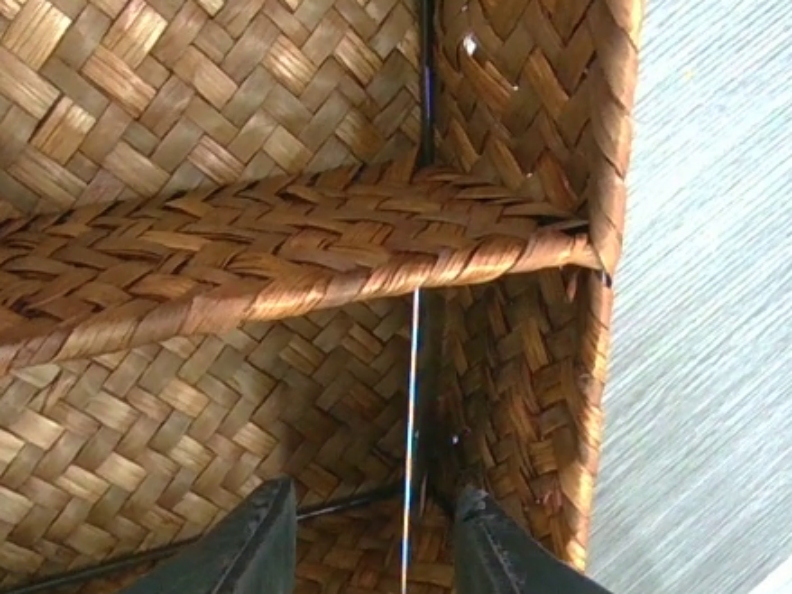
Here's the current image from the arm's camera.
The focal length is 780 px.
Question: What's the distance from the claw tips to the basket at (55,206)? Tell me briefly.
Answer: 98 mm in a straight line.

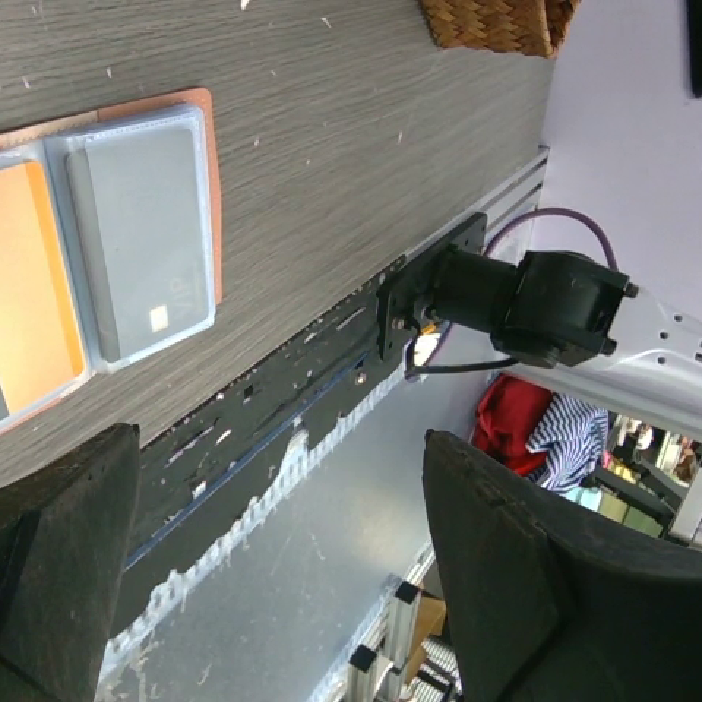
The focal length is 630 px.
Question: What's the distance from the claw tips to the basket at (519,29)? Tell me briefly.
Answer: 340 mm in a straight line.

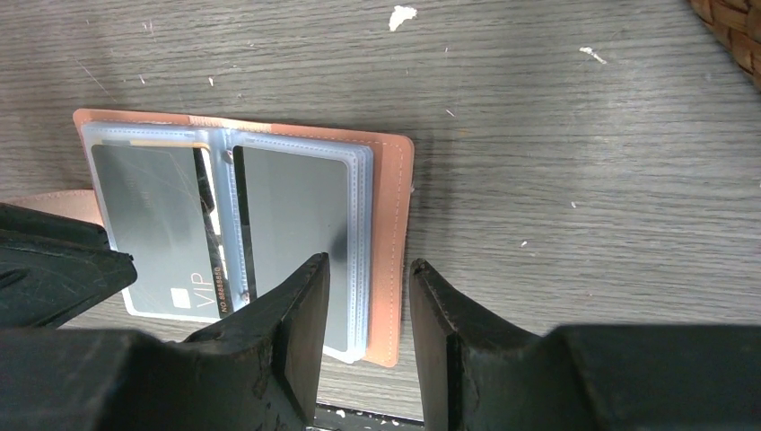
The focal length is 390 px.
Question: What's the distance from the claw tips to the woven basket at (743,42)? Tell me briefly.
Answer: 136 mm in a straight line.

